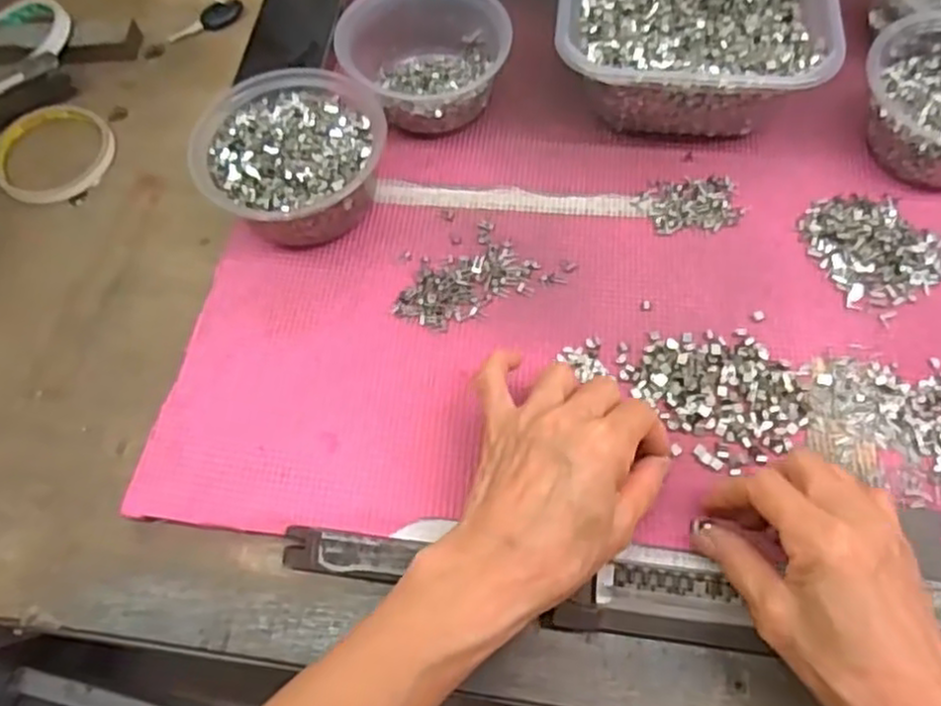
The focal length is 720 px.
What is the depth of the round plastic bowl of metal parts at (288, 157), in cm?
46.5
